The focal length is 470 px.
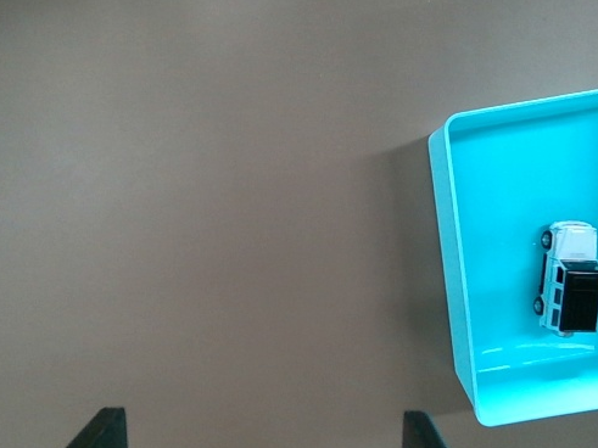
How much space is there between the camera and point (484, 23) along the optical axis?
0.533 meters

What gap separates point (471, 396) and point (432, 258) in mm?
160

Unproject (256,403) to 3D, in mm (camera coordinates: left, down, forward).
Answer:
(54, 226, 579)

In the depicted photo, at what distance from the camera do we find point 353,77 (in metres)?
0.540

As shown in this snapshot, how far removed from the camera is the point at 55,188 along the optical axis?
1.822 feet

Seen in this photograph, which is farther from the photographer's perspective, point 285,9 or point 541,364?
point 541,364

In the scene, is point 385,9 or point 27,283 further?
point 27,283

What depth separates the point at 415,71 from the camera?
53.8 cm

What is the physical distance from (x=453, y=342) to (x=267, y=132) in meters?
0.334

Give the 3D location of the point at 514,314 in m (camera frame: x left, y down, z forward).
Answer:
(-0.263, 0.111, 0.568)

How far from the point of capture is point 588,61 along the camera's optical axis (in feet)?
1.757

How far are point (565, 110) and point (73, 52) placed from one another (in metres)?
0.552

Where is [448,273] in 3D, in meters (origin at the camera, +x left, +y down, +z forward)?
(-0.168, 0.056, 0.527)

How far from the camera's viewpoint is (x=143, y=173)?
0.552 m

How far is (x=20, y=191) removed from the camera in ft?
1.825

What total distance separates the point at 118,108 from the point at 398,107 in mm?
320

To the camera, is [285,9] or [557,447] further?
[557,447]

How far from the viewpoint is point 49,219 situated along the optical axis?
55.9 centimetres

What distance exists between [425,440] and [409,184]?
44.9 cm

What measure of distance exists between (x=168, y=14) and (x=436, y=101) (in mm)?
316

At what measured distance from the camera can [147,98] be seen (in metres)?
0.544
